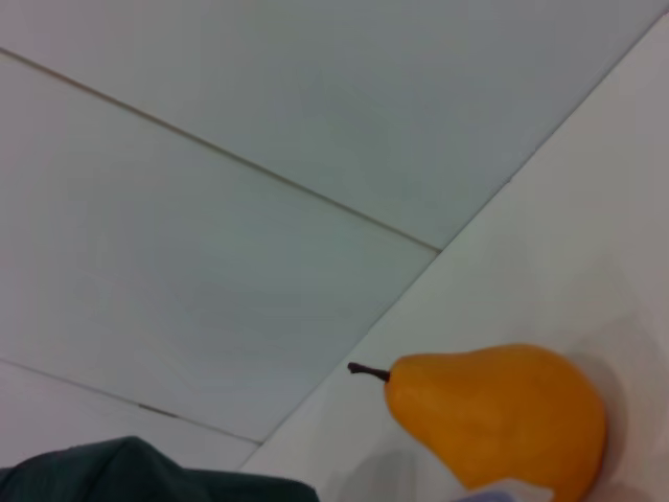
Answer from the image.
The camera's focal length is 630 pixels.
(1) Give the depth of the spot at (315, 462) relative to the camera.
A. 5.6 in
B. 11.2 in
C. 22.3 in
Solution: C.
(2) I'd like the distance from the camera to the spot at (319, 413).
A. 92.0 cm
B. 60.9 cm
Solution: B.
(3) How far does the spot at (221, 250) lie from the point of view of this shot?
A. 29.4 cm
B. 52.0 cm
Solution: B.
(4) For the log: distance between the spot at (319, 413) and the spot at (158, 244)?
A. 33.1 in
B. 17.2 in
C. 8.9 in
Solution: C.
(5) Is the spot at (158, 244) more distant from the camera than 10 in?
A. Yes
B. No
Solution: A.
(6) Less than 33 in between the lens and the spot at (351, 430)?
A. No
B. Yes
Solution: B.
